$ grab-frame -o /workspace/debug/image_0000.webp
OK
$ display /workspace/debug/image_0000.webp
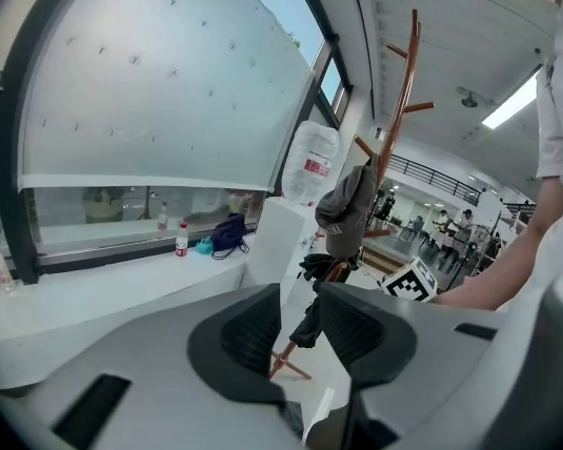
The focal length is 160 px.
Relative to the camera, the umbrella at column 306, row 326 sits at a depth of 49.2 cm.
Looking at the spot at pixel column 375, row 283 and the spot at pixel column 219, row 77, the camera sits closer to the spot at pixel column 219, row 77.
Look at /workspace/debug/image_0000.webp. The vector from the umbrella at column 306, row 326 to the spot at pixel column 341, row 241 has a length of 32.2 cm.
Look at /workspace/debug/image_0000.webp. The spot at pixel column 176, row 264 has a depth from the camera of 81.0 cm.
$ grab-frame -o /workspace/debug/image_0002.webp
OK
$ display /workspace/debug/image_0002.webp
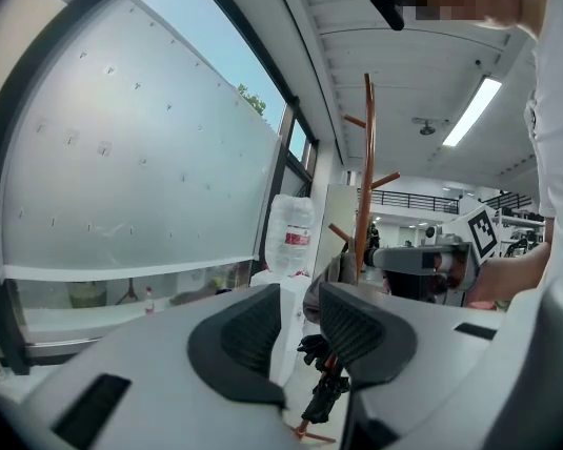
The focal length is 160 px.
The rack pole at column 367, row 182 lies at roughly 41.2 cm from the camera.
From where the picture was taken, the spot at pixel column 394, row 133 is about 210.0 cm away.
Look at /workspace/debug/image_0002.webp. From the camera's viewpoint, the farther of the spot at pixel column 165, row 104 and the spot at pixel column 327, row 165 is the spot at pixel column 327, row 165.
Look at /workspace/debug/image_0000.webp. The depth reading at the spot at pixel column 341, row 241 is 40.7 cm.
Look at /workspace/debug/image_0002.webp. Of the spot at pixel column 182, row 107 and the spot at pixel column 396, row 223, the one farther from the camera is the spot at pixel column 396, row 223.
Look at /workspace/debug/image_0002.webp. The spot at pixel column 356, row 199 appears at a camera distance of 211.9 cm.
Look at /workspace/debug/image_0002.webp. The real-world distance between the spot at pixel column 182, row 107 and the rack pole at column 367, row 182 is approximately 98.4 cm.
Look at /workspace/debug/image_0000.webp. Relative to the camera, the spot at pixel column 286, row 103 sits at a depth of 112.1 cm.
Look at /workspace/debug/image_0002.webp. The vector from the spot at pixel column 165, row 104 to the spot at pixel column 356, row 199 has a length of 229.4 cm.
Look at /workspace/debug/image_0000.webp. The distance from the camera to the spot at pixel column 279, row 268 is 94.2 cm.
